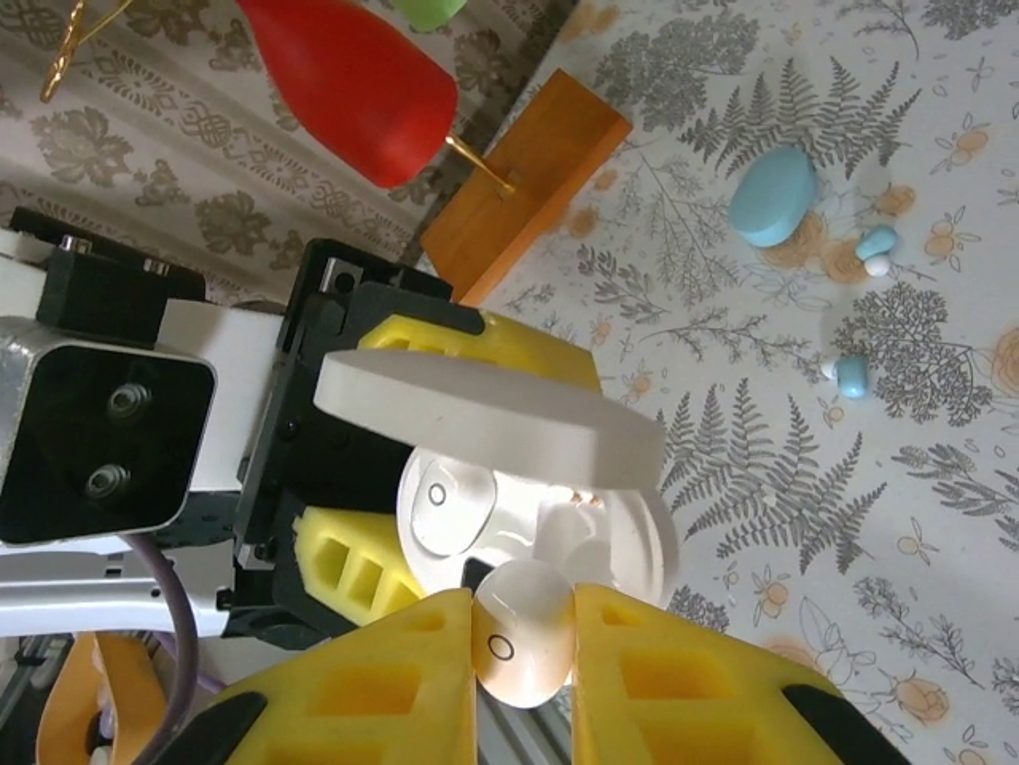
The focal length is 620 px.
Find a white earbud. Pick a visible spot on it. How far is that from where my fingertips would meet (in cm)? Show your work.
Where the fingertips would meet: at (522, 619), depth ≈ 9.3 cm
White earbud: at (526, 622), depth ≈ 8.3 cm
Forward = object depth - fingertip depth = 8.3 - 9.3 = -1.0 cm
Right of the fingertips ≈ 0.0 cm
Down from the fingertips ≈ -0.3 cm
Distance = √(forward² + right² + down²) = √((-1.0)² + 0.0² + (-0.3)²) = 1.0 cm
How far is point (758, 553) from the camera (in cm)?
33.6
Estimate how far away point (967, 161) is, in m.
0.327
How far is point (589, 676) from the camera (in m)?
0.066
